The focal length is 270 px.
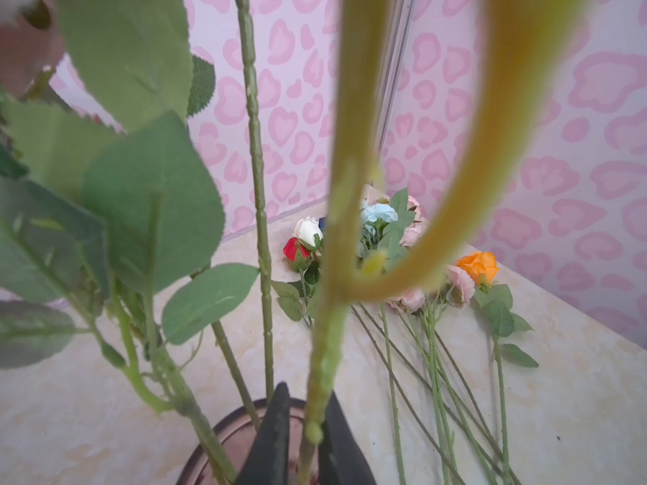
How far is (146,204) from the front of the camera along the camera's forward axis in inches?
2.44

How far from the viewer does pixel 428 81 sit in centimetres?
63.9

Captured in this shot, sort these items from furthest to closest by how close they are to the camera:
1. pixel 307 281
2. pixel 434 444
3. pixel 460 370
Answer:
1. pixel 307 281
2. pixel 460 370
3. pixel 434 444

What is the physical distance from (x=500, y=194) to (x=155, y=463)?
0.729 m

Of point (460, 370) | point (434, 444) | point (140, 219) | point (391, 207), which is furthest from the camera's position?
point (391, 207)

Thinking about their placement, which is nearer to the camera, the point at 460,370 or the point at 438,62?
the point at 460,370

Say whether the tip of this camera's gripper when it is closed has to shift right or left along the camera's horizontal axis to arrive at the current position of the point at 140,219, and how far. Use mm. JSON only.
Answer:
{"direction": "left", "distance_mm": 37}

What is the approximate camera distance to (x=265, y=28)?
0.450m

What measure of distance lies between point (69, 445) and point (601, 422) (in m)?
0.657

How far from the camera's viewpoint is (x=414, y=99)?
674mm

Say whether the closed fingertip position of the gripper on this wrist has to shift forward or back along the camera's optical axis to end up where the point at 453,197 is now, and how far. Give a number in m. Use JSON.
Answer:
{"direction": "back", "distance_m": 0.040}

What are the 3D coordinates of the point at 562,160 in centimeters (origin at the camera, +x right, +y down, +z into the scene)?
(42.6, -13.8, 52.6)

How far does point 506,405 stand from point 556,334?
18.0cm

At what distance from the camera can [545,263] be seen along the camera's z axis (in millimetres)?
601

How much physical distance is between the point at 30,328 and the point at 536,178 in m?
0.711

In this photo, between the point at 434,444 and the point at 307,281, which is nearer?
the point at 434,444

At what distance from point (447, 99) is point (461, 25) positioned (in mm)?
123

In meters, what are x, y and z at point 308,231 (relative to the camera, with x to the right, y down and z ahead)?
(-0.030, -0.018, 0.485)

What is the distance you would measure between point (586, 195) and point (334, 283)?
2.147 ft

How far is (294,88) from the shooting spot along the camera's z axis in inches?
21.27

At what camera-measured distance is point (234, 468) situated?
0.464ft

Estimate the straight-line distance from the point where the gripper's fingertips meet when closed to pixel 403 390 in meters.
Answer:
0.339

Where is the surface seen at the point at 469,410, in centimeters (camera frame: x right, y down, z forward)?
(18.9, 20.6, 37.4)

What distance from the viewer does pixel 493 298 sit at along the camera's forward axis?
49.7 cm

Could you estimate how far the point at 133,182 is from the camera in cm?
5.8

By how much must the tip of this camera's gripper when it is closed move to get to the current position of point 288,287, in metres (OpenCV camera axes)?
(-0.051, 0.019, 0.345)
